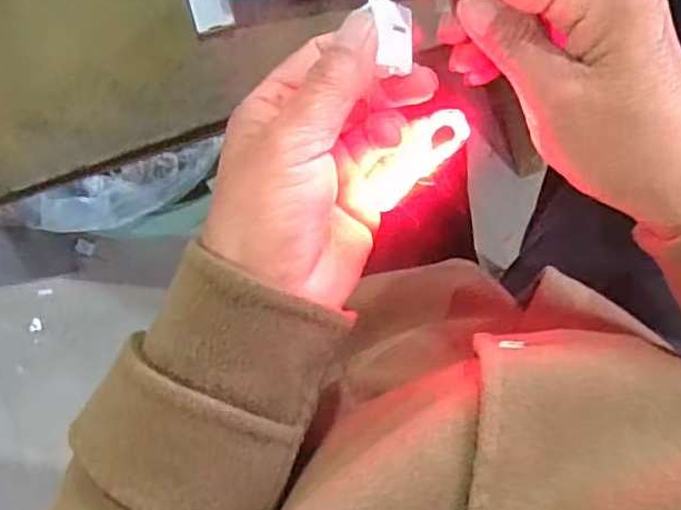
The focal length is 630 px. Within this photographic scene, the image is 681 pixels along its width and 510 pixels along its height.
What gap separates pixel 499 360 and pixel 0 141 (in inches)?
10.61

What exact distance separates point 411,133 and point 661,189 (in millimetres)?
110

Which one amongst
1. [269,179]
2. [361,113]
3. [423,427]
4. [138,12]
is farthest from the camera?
[138,12]

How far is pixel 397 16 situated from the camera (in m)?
0.26

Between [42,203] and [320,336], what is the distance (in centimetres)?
66.6

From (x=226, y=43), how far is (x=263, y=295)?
0.16 metres

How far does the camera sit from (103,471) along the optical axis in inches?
9.81

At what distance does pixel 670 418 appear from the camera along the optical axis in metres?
0.22

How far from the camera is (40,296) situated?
1084 millimetres

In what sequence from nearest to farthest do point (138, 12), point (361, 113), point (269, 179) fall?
point (269, 179), point (361, 113), point (138, 12)

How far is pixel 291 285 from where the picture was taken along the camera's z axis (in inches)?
9.54

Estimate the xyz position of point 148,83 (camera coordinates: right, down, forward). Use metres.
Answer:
(-0.092, -0.082, 0.334)

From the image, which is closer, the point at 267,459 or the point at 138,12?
the point at 267,459

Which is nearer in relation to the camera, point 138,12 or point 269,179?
point 269,179

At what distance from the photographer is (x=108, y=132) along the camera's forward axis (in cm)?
33.5

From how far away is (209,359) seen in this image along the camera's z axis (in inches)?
9.33

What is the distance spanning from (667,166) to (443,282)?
0.21 metres

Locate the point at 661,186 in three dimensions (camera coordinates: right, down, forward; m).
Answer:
(0.118, -0.025, 0.224)

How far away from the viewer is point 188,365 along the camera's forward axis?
0.780 feet

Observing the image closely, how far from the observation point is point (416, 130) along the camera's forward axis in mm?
285

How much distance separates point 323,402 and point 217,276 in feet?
0.47

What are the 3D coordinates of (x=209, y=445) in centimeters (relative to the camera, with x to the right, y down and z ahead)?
(-4.9, 7.3, 23.9)
